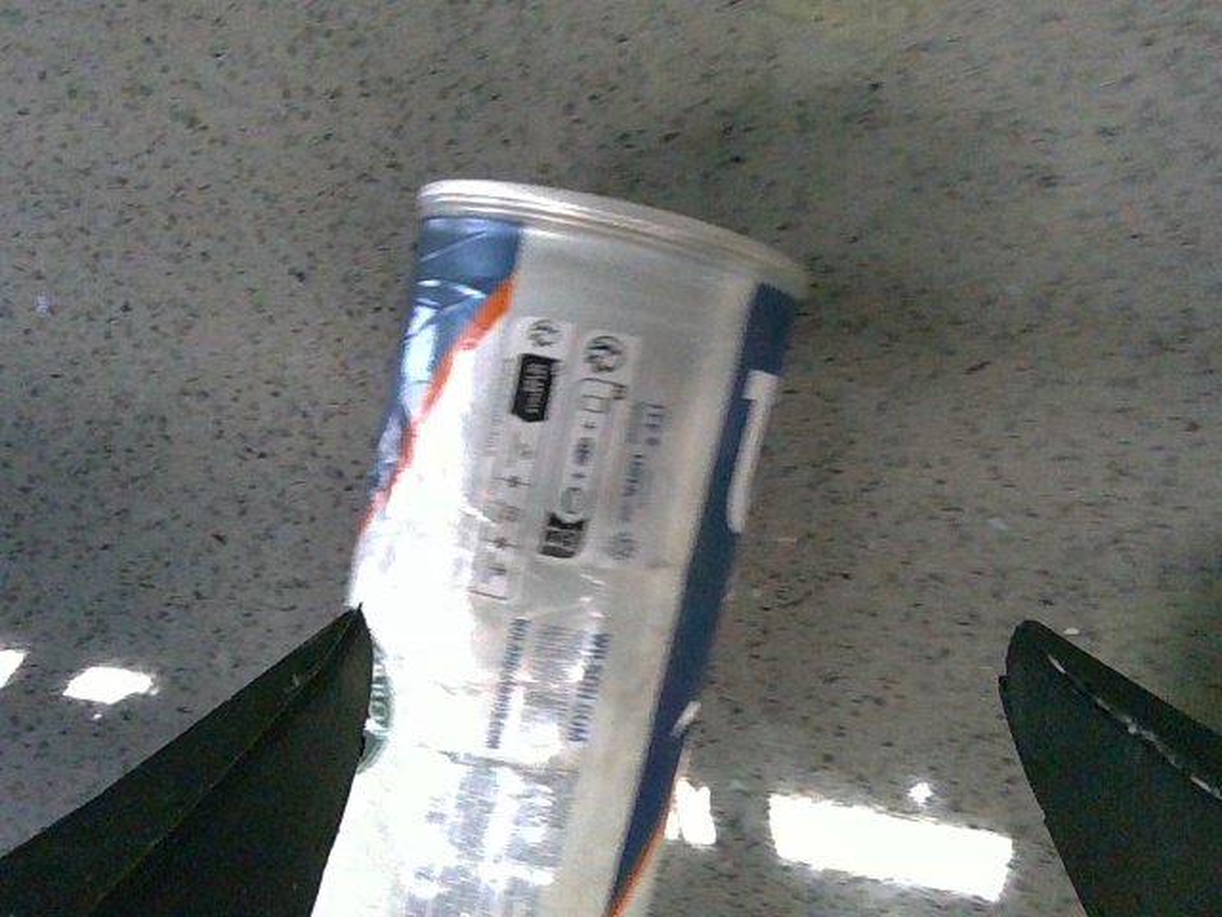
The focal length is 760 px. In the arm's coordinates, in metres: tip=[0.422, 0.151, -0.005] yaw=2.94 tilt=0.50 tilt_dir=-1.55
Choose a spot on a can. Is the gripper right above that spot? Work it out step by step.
Can: at (587, 373)
Going straight down, the gripper lands at: (677, 594)
Offset right in the picture ≈ -0.015 m
Offset up in the picture ≈ 0.037 m
Picture right, in the arm's axes = (cos(yaw), sin(yaw)) = (cos(2.94), sin(2.94)) = (-0.980, 0.200)
Picture up, in the arm's axes = (-sin(yaw), cos(yaw)) = (-0.200, -0.980)
Move = offset right × picture right + offset up × picture up = -0.015 × (-0.980, 0.200) + 0.037 × (-0.200, -0.980) = (0.007, -0.039) m
Goal = tip + move = (0.422, 0.151) + (0.007, -0.039) = (0.429, 0.112) m
Distance to move = √(0.007² + (-0.039)²) = 0.040 m
Lined up (within 0.02 m)? 0.040 ≥ 0.02, so no
